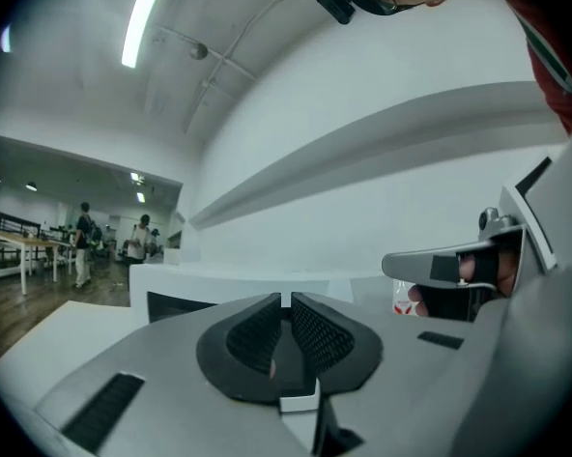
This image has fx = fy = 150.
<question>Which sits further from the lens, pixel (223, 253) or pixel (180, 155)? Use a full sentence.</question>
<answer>Looking at pixel (180, 155) and pixel (223, 253), the one further back is pixel (180, 155).</answer>
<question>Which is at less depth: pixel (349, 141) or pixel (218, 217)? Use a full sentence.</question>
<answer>Comparing pixel (349, 141) with pixel (218, 217), the nearer to the camera is pixel (349, 141).</answer>
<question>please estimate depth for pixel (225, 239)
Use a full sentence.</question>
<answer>As far as I can tell, pixel (225, 239) is 133 centimetres from the camera.</answer>
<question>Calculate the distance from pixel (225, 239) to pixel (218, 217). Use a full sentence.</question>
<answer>The estimated distance from pixel (218, 217) to pixel (225, 239) is 33 centimetres.</answer>
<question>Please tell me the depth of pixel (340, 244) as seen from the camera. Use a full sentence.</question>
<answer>Pixel (340, 244) lies at roughly 58 centimetres from the camera.</answer>
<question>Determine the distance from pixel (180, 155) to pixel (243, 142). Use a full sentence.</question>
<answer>Pixel (243, 142) lies at a distance from pixel (180, 155) of about 187 centimetres.</answer>
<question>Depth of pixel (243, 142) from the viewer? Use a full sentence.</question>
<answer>The depth at pixel (243, 142) is 103 centimetres.</answer>
